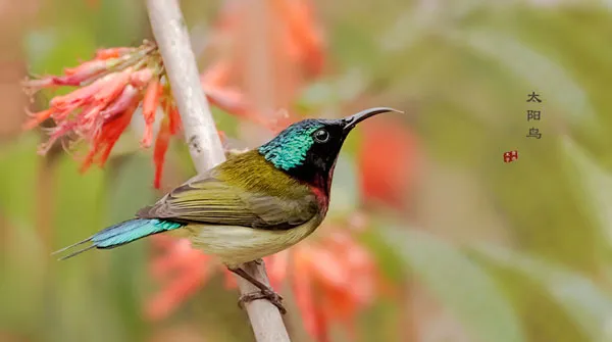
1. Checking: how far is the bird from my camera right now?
344 millimetres
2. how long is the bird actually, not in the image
100 millimetres
